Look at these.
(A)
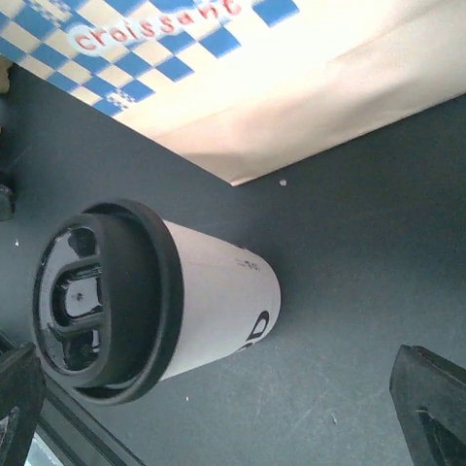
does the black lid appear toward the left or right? left
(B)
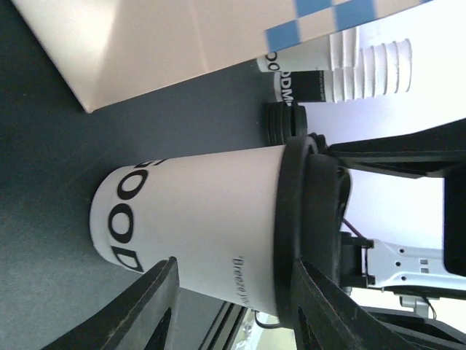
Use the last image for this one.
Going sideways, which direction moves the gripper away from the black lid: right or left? left
